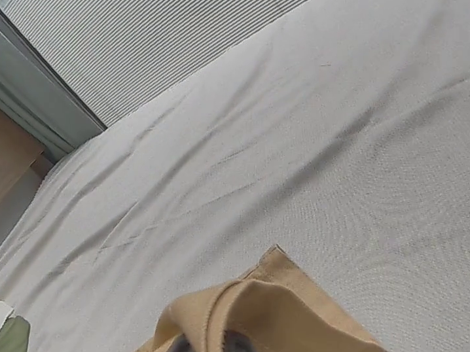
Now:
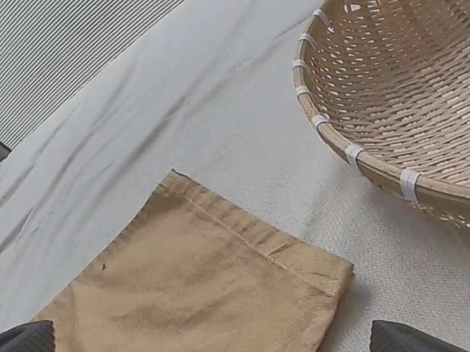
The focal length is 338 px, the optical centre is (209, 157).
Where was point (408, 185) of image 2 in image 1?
moved
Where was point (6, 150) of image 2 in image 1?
[101, 126]
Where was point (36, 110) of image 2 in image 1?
[140, 91]
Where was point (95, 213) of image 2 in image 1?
[221, 257]
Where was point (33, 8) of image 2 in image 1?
out of view
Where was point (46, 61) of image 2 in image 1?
[157, 39]
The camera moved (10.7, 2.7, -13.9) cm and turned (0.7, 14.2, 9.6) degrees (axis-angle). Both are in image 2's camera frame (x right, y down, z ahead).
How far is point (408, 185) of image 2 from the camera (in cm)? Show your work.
Same point in image 1: it moved, so can't triangulate
Depth ≈ 12.9 cm
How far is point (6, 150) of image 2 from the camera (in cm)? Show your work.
Same point in image 1: (101, 126)
Lens distortion: too large to triangulate
Depth ≈ 129.9 cm
